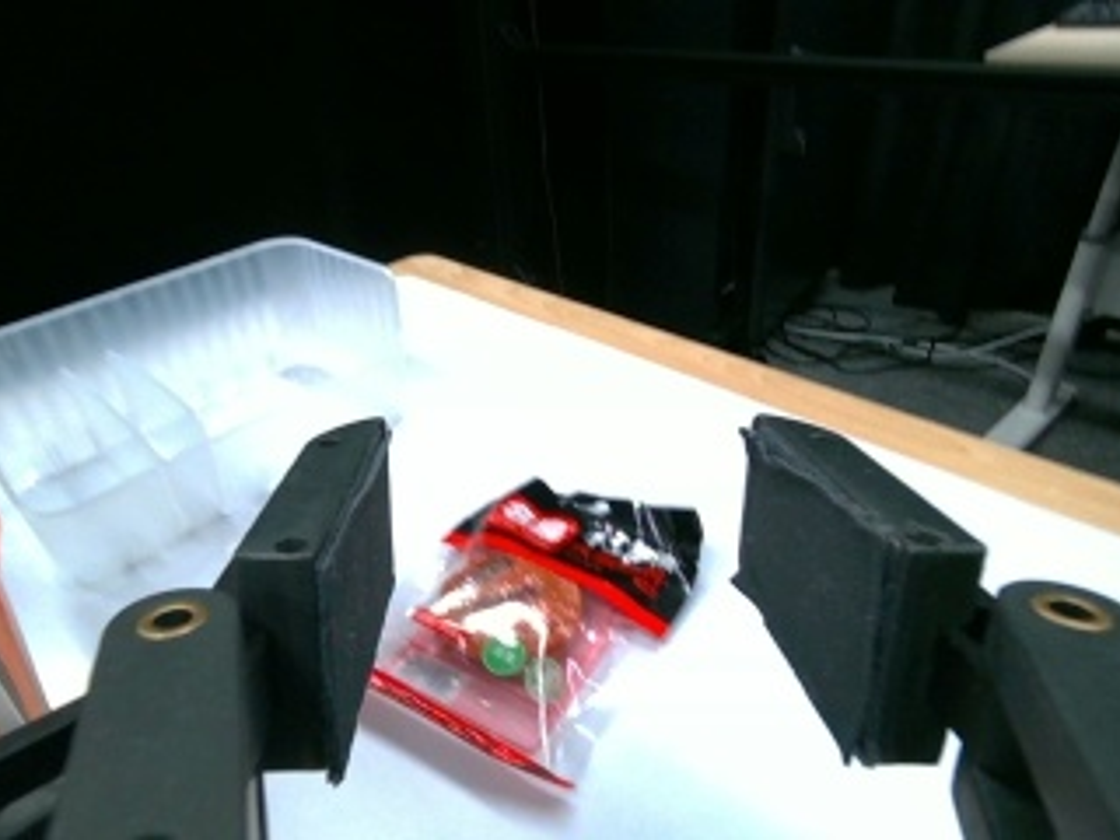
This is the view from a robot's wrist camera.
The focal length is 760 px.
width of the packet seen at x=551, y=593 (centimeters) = 9.3
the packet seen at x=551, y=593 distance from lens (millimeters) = 322
